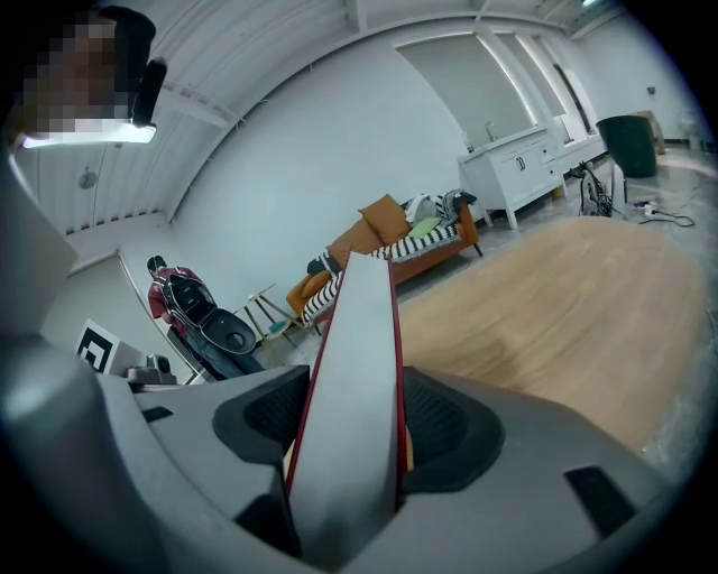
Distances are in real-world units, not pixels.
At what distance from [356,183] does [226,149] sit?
1.856 metres

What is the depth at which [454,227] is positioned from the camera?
3.592 ft

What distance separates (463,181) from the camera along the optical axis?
4.882 ft

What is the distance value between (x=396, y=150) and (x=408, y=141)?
0.172 m

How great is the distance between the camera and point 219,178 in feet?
5.570

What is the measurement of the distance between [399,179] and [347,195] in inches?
23.51

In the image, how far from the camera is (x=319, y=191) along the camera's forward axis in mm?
1745

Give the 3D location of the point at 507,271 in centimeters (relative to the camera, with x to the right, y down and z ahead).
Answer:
(34.5, -3.1, 30.7)

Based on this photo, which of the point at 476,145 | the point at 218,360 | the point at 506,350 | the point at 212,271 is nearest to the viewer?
the point at 506,350

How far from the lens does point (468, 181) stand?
147.2cm

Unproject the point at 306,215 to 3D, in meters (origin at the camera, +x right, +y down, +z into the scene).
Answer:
(-0.573, -0.819, 1.862)

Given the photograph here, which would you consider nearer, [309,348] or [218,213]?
[309,348]

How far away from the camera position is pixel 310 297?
5.286 ft

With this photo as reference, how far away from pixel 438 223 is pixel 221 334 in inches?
76.34

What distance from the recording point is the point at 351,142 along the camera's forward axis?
150.9cm

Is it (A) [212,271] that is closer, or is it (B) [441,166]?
(B) [441,166]

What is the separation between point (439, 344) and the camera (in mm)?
279
